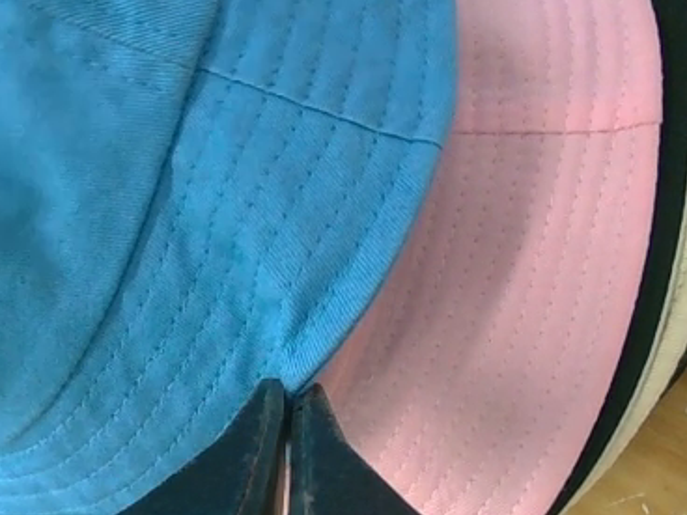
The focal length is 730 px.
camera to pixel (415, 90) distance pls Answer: around 6.3 inches
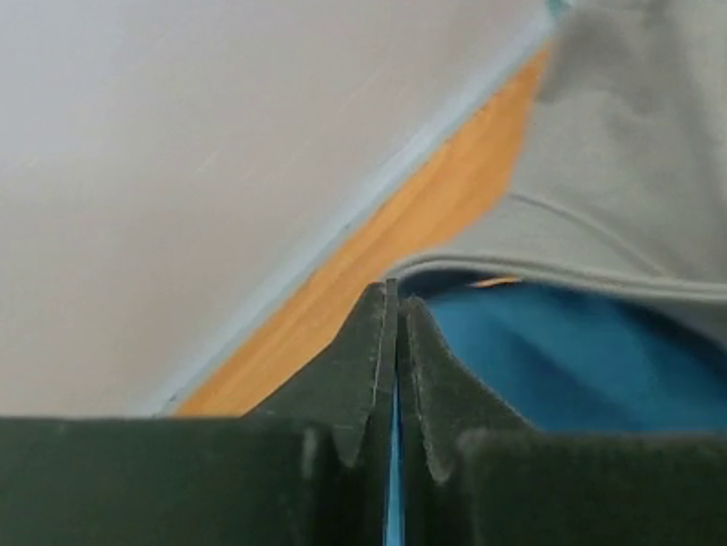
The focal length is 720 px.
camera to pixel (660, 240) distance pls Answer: around 6.4 inches
